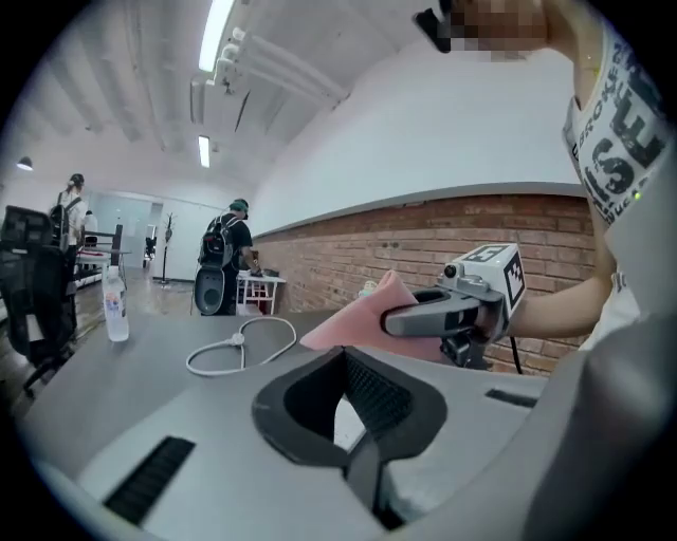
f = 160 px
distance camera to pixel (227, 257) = 1.429 metres
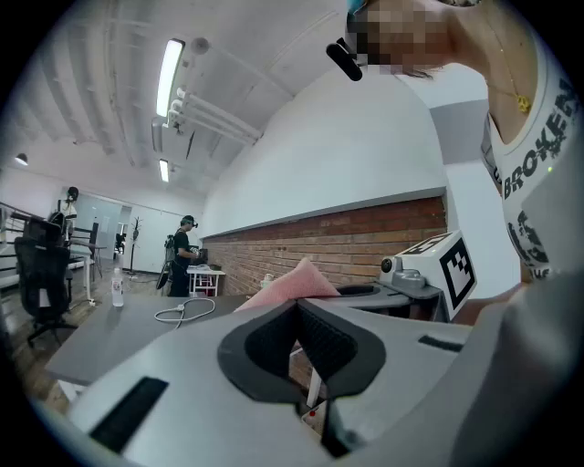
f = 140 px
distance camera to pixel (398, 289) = 0.111 metres
